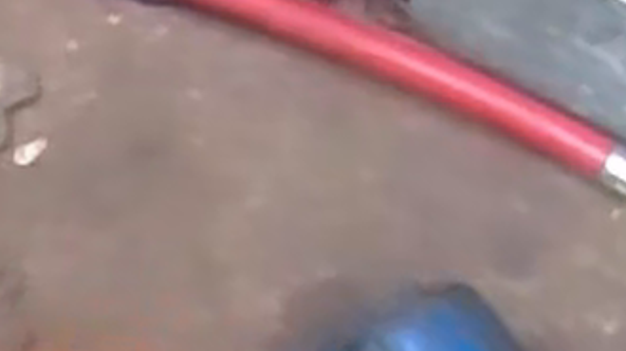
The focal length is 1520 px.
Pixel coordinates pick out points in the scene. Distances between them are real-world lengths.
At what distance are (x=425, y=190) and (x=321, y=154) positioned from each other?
3.9cm

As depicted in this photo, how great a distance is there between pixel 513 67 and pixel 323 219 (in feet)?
0.277

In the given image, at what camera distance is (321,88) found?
0.549 metres

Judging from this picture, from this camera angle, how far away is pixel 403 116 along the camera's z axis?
0.536 meters

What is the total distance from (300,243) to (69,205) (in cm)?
7.9

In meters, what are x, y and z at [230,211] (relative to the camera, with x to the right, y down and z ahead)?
(-0.028, 0.012, 0.522)

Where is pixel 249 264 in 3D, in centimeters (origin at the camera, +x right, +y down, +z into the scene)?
(-2.1, 3.0, 51.3)

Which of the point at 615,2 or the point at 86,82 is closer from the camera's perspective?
the point at 615,2

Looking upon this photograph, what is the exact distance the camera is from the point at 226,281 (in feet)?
1.679

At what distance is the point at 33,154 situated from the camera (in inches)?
21.07

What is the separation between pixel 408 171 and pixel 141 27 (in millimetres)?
118

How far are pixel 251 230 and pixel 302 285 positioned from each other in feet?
0.087

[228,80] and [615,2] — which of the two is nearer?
[615,2]

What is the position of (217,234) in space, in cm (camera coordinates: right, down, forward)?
(-3.2, 2.0, 51.9)

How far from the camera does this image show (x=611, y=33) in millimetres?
479

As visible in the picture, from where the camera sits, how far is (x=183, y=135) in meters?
0.535

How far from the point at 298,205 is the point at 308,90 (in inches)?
1.92

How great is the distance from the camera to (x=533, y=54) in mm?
513

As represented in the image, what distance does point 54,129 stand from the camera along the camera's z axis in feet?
1.765

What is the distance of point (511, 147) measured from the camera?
52.2cm
